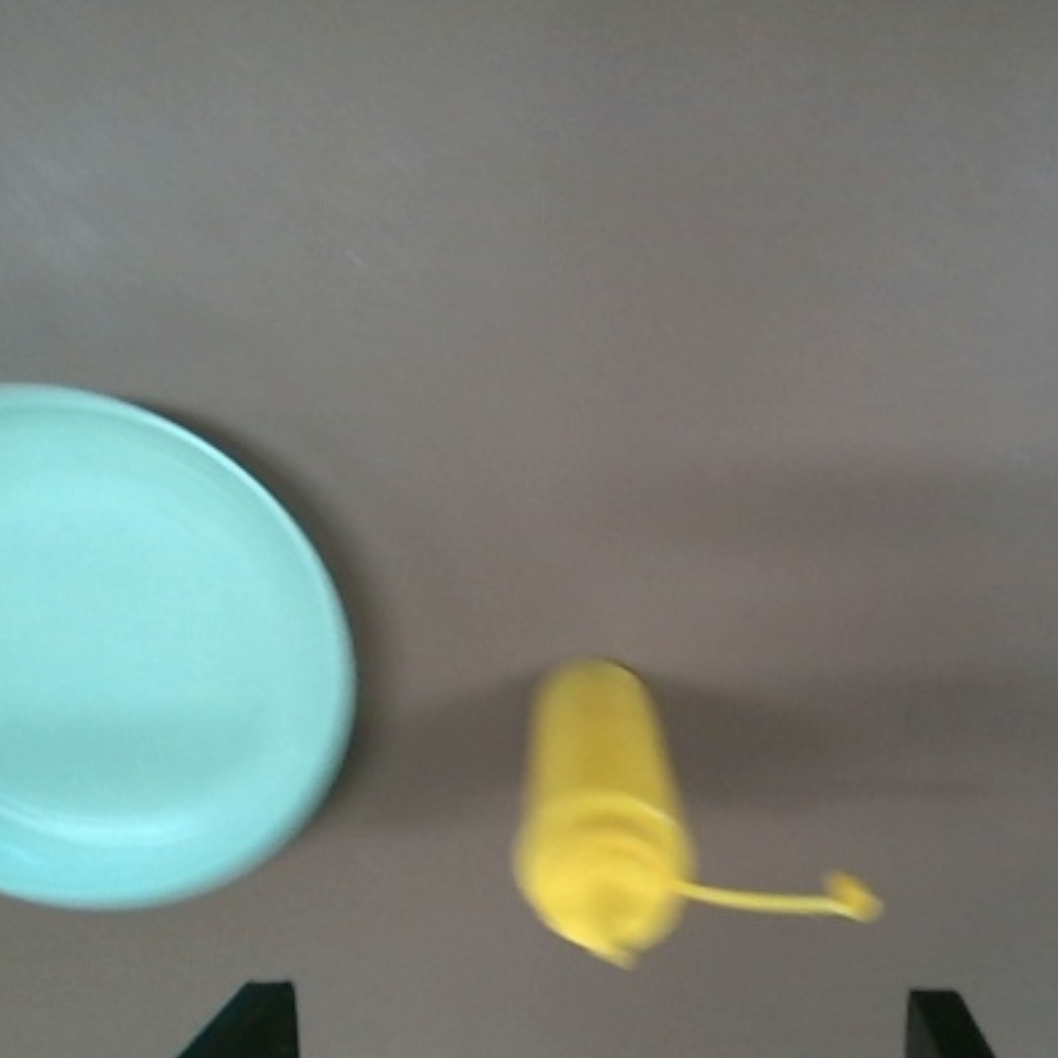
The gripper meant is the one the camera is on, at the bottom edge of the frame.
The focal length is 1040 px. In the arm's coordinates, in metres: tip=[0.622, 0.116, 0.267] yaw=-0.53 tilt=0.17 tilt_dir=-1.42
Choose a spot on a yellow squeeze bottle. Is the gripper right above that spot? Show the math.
Yellow squeeze bottle: at (598, 839)
Where the gripper would land: (576, 617)
Gap right in the picture ≈ 0.002 m
Gap up in the picture ≈ -0.030 m
Picture right, in the arm's axes = (cos(yaw), sin(yaw)) = (cos(-0.53), sin(-0.53)) = (0.863, -0.506)
Picture up, in the arm's axes = (-sin(yaw), cos(yaw)) = (0.506, 0.863)
Move = gap right × picture right + gap up × picture up = 0.002 × (0.863, -0.506) + (-0.030) × (0.506, 0.863) = (-0.013, -0.027) m
New position = tip + move = (0.622, 0.116) + (-0.013, -0.027) = (0.609, 0.089) m
Distance to move = √((-0.013)² + (-0.027)²) = 0.030 m
Lined up (within 0.02 m)? 0.030 ≥ 0.02, so no
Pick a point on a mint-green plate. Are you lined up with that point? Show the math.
Mint-green plate: at (70, 646)
Where the gripper would land: (576, 617)
Gap right in the picture ≈ -0.194 m
Gap up in the picture ≈ -0.003 m
Picture right, in the arm's axes = (cos(yaw), sin(yaw)) = (cos(-0.53), sin(-0.53)) = (0.863, -0.506)
Picture up, in the arm's axes = (-sin(yaw), cos(yaw)) = (0.506, 0.863)
Move = gap right × picture right + gap up × picture up = -0.194 × (0.863, -0.506) + (-0.003) × (0.506, 0.863) = (-0.169, 0.096) m
New position = tip + move = (0.622, 0.116) + (-0.169, 0.096) = (0.453, 0.212) m
Distance to move = √((-0.169)² + 0.096²) = 0.194 m
Lined up (within 0.02 m)? 0.194 ≥ 0.02, so no
